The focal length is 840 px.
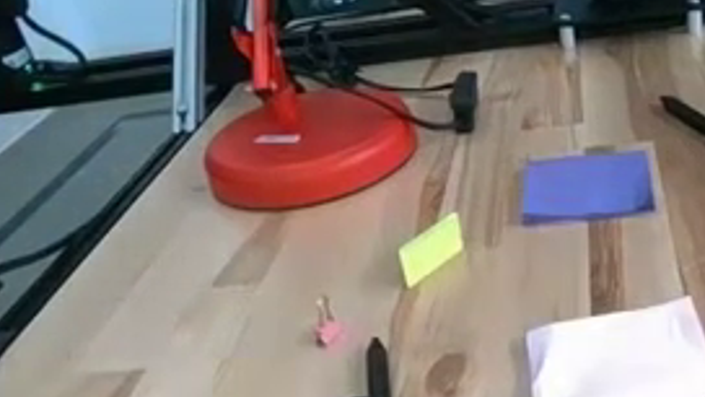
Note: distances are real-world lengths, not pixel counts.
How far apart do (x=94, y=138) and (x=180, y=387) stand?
0.426 metres

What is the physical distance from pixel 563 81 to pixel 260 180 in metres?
0.255

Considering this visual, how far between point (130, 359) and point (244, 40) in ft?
0.787

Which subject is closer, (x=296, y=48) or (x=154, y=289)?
(x=154, y=289)

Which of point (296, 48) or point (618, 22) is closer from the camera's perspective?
point (618, 22)

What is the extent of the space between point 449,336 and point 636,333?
8.9 centimetres

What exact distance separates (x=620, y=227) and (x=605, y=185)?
49 mm

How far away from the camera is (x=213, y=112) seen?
757 millimetres

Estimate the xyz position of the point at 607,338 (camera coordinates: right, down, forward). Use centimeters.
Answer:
(11.7, 6.4, 36.7)

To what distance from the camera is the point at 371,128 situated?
1.899 feet

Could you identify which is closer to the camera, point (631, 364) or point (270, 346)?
point (631, 364)

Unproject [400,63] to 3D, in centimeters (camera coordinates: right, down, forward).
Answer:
(4.6, -11.8, 76.2)

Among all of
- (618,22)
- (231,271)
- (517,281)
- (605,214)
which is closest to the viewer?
(517,281)

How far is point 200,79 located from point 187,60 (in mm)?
18

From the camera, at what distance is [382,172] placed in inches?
22.24

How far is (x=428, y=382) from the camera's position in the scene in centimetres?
37.2

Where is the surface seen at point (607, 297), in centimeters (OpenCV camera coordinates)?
(12.6, 4.8, 39.7)

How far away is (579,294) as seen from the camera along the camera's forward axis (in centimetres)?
40.4

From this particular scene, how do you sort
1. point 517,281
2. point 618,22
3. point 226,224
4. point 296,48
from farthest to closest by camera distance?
point 296,48 > point 618,22 > point 226,224 > point 517,281

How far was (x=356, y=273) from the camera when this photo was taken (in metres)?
0.471

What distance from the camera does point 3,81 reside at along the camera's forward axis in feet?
2.862

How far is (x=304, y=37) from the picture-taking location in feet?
2.669

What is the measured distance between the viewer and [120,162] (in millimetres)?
697
